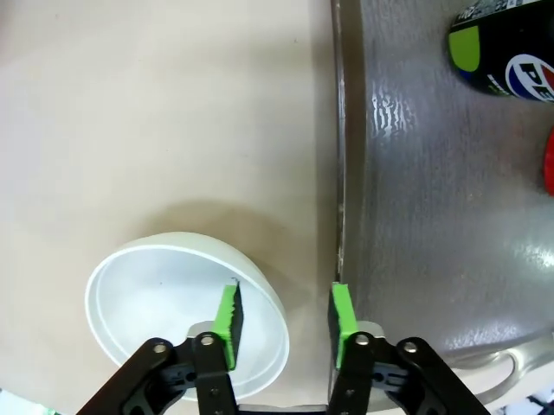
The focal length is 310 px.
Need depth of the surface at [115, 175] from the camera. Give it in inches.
6.5
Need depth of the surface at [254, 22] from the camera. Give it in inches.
5.3
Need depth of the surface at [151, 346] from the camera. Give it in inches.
3.6
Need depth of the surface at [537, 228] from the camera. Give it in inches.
6.7
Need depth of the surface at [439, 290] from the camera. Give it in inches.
7.5
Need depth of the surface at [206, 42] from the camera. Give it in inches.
5.4
